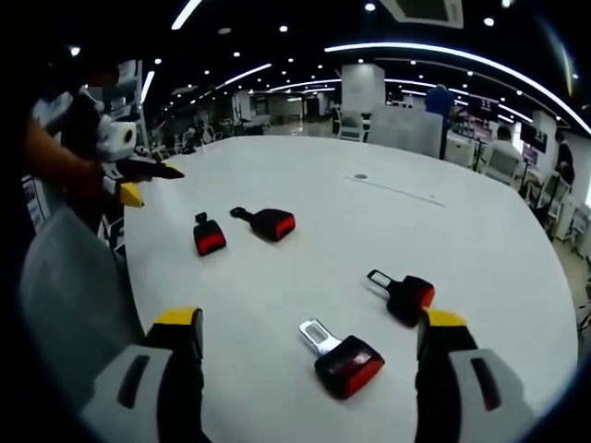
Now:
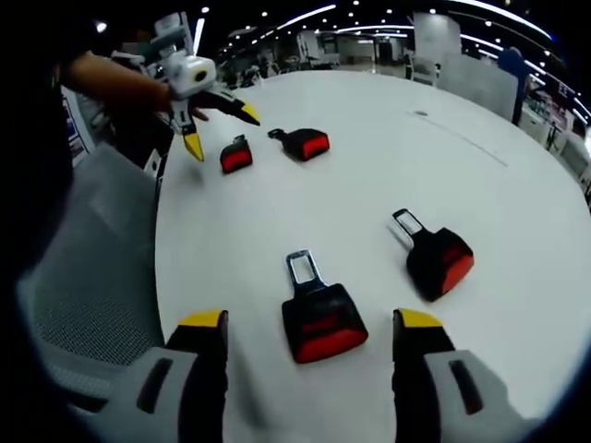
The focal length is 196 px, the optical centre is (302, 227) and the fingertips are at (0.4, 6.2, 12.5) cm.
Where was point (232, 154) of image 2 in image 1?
[206, 237]
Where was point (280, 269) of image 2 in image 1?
[296, 338]
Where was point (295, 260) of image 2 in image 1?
[306, 328]
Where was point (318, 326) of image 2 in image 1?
[349, 367]
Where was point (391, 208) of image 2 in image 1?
[362, 270]
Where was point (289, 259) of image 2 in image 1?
[301, 328]
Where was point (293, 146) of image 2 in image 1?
[263, 227]
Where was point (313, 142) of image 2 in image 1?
[283, 223]
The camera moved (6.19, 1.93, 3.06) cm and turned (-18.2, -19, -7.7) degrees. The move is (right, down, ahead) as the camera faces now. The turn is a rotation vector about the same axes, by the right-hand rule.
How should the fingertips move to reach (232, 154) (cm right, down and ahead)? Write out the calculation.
Match in image 1: (206, 237)
Lens distortion: small
With the camera's turn undone = (206, 237) rotated by (18.2, 19, 7.7) degrees = (279, 167)
Parallax in x = 279 - 232 = 47 px
Pixels from centre = 279 - 302 = -23 px
Depth = (focal length · move right - pixels from centre · move ahead) / parallax = (196 · 6.19 - (-23) · 3.06) / 47 = (1213.24 - (-70.38)) / 47 = 1283.62 / 47 = 27.3 cm
Right of the camera ≈ -10.8 cm
Down from the camera ≈ -11.1 cm
From the fingertips = (right, down, depth) - fingertips = (-10.8, -11.1, 27.3) - (0.4, 6.2, 12.5) = (-11.2, -17.3, 14.8) cm
Would the fingertips close on that exact spot? no
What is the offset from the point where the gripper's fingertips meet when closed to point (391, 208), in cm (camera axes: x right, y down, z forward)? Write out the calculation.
Match in image 1: (362, 270)
Lens distortion: too large to triangulate
Estimated depth ≈ 18.7 cm
Right of the camera ≈ 9.3 cm
Down from the camera ≈ -2.0 cm
From the fingertips = (right, down, depth) - fingertips = (9.3, -2.0, 18.7) - (0.4, 6.2, 12.5) = (8.9, -8.2, 6.2) cm
Would the fingertips close on that exact spot? no
